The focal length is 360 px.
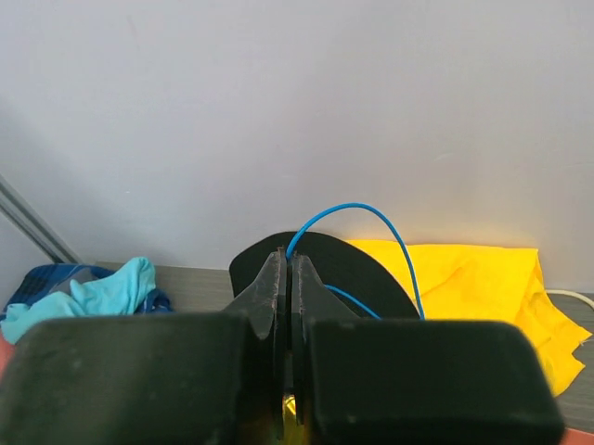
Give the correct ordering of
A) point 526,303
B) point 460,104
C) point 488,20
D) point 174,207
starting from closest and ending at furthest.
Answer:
point 488,20 → point 460,104 → point 526,303 → point 174,207

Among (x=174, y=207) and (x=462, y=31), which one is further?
(x=174, y=207)

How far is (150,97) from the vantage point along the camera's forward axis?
1.312 ft

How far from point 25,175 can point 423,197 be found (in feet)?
1.937

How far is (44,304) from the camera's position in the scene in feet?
1.622

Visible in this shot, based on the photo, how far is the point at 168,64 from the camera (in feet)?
1.200

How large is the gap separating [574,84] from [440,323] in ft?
1.144

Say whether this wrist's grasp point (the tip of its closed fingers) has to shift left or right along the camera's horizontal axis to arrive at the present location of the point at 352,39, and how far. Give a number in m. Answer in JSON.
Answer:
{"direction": "right", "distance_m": 0.048}

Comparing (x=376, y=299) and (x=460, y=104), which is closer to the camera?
(x=460, y=104)

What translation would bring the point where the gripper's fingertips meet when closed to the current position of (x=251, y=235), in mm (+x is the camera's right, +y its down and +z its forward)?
(-64, 1, 377)

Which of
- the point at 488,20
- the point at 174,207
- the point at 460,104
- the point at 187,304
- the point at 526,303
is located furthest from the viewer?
the point at 187,304

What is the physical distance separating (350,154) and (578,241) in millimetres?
268

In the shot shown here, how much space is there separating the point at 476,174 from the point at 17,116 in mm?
568

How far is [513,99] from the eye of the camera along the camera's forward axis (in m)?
0.307

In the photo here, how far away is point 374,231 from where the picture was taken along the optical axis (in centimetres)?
45.9

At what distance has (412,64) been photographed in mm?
308

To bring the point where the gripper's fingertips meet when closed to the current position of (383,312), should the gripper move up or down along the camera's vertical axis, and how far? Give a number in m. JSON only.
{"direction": "down", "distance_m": 0.085}

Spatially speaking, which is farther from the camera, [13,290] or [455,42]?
[13,290]

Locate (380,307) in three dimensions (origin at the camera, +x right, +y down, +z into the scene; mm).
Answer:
(94, 97, 414)

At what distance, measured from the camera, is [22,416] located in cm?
2.9

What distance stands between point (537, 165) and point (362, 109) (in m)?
0.175

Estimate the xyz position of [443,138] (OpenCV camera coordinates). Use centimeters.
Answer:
(13.9, -8.0, 34.8)

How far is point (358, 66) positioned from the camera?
1.052ft

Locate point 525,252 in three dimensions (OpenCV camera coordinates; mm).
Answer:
(250, 34, 397)

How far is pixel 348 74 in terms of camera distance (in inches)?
12.93

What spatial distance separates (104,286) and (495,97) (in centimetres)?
54.7

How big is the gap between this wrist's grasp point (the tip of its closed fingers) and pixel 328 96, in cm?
24.4
